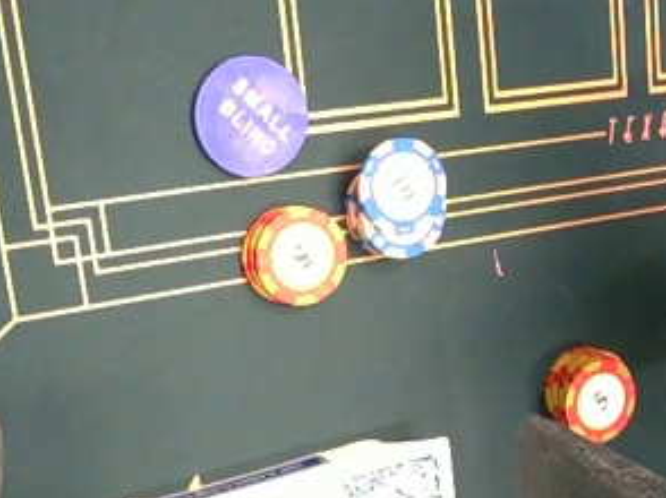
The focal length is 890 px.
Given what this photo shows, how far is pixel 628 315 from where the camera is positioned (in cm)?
44.9

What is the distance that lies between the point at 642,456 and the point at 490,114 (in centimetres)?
19.5

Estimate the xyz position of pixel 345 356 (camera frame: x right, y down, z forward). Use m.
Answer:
(0.005, 0.047, 0.388)

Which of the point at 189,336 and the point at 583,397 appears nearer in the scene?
the point at 189,336

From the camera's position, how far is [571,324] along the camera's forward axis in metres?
0.436

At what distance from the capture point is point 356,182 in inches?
14.61

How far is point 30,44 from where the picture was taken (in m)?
0.328

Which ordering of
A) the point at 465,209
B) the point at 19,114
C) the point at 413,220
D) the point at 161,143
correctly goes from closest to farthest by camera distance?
the point at 19,114 → the point at 161,143 → the point at 413,220 → the point at 465,209

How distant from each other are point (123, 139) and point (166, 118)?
1.9 cm

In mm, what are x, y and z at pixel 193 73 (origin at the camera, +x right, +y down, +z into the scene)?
(-55, -68, 353)

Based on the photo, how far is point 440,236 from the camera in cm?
40.2

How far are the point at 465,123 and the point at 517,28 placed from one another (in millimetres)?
49

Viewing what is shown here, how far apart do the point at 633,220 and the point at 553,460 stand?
0.339 meters

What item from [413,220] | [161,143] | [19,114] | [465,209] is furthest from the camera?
[465,209]

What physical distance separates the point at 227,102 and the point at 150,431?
0.136 m

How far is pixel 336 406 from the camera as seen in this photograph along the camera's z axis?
1.271 feet

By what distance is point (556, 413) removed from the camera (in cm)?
42.3

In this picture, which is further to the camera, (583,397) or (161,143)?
(583,397)

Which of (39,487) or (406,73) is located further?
(406,73)

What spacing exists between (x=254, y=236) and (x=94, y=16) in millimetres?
104

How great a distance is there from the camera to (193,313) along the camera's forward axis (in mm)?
359

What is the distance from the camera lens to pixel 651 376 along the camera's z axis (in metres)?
0.458

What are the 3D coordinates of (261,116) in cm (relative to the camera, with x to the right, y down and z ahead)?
(-2.9, -5.3, 36.2)
